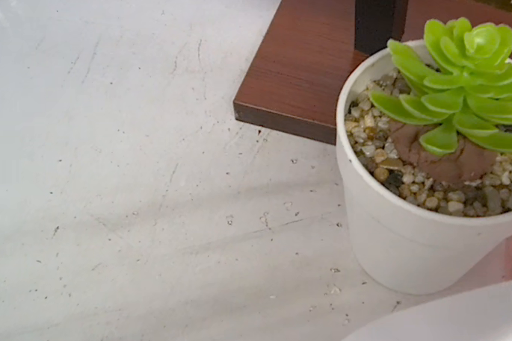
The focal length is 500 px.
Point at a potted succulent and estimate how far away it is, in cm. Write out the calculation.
Location: (454, 142)
Endpoints: (368, 57), (505, 238)
Apparent size = sqrt((505 - 368)**2 + (238 - 57)**2) = 227 px
Physical size ~ 9.5 cm
Distance from the camera = focal length * physical size / apparent size = 500 * 9.5 / 227 = 20.9 cm
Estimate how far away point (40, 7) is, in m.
0.381
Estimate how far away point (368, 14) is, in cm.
30.2
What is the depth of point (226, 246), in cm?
27.7
